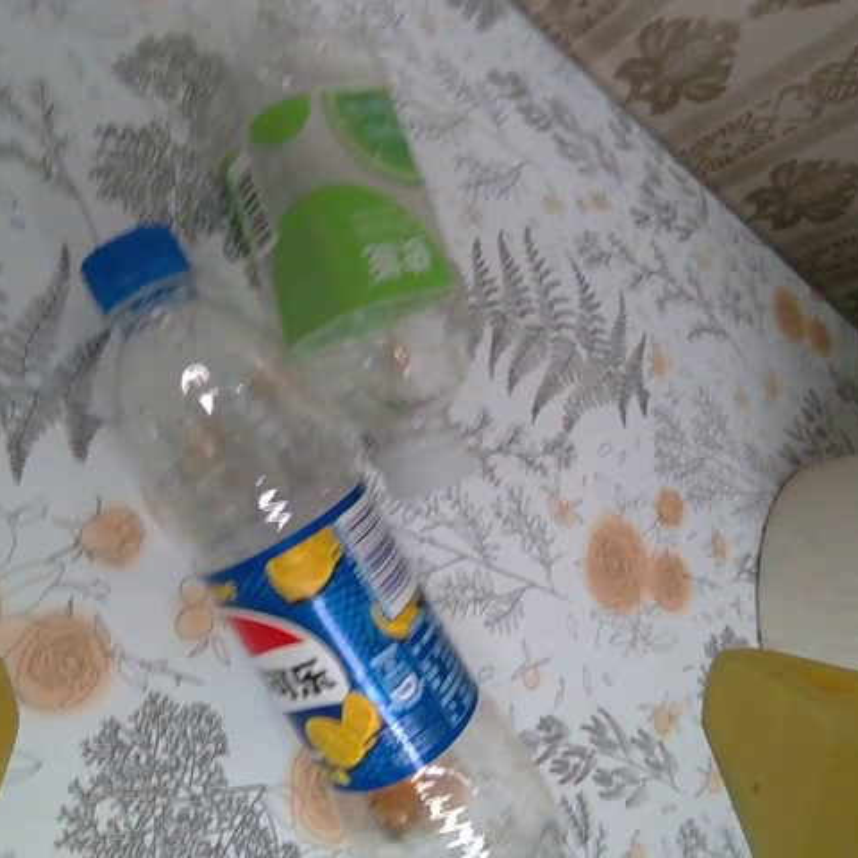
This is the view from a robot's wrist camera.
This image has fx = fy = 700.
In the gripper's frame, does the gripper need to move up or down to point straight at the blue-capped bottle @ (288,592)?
down

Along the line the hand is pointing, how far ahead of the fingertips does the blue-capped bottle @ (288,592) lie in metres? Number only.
0.081

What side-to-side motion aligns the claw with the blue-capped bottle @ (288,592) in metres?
0.018 to the left

